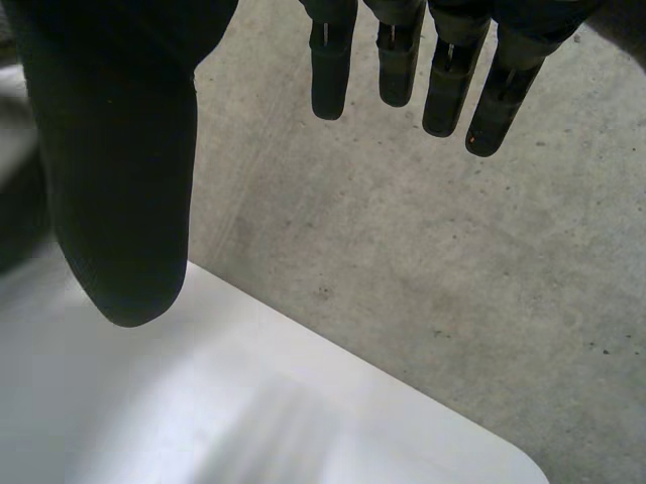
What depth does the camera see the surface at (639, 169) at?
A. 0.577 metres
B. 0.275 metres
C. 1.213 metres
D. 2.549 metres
A
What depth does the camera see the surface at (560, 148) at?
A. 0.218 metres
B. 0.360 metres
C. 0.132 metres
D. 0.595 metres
D
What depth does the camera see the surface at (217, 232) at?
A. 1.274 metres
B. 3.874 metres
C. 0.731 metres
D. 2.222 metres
C
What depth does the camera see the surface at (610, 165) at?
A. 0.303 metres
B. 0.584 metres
B
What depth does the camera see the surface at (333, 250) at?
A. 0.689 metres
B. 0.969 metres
A
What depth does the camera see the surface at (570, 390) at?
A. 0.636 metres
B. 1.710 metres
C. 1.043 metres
A
